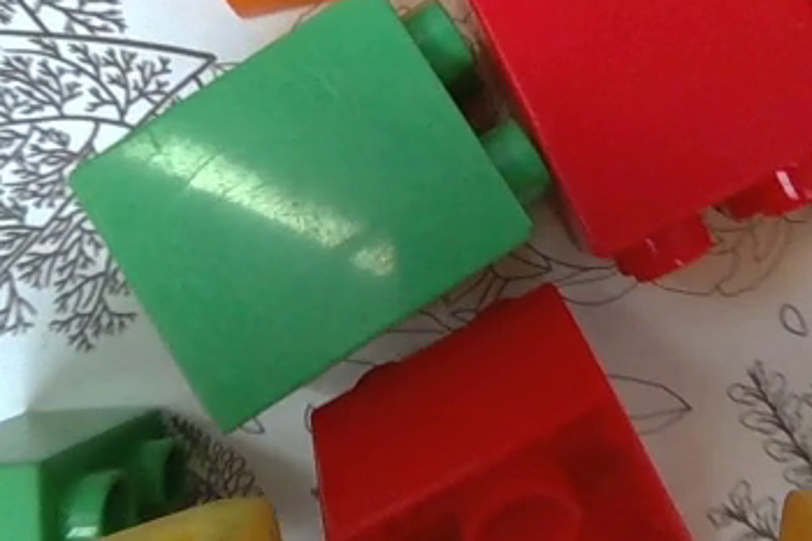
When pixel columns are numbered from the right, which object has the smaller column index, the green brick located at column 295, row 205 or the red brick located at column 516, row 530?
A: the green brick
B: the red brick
B
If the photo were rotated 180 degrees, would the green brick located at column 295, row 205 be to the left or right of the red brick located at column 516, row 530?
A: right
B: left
A
